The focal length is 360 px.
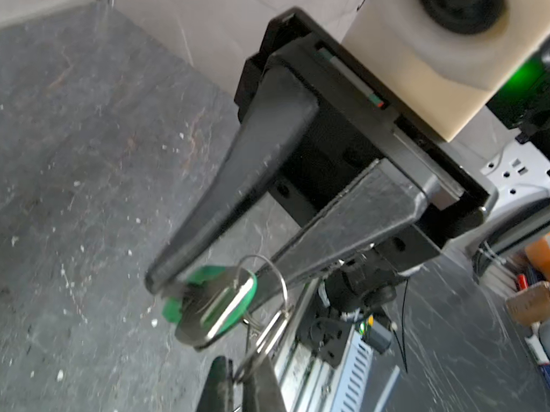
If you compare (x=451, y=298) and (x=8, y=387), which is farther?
(x=451, y=298)

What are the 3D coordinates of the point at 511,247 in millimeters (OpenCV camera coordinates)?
(454, 72, 758)

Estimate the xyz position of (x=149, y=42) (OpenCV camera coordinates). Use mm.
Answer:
(-284, -348, 767)

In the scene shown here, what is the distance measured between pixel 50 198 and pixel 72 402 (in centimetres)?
24.9

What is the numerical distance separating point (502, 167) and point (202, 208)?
40.7 cm

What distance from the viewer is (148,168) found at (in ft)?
1.912

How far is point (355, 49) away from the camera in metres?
0.129

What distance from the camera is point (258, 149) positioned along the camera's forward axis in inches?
4.40

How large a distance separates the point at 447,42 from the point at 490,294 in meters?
0.818

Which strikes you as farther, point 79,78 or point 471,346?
point 471,346

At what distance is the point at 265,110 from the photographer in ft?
0.371

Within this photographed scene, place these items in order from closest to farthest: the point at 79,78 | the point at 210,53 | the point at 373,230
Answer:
the point at 373,230 → the point at 79,78 → the point at 210,53

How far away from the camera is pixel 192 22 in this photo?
2.584 feet

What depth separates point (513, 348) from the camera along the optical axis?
2.344 feet

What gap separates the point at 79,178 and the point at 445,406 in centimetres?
63.0

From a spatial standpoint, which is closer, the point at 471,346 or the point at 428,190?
the point at 428,190

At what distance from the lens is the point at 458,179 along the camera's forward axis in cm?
13.2

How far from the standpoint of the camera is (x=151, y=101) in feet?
2.196

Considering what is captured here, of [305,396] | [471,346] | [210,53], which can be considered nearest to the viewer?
[305,396]

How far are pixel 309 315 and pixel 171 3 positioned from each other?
68.9cm

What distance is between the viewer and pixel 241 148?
0.111 meters

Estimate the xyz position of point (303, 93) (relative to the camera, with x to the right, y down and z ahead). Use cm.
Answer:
(0.9, -3.5, 11.8)
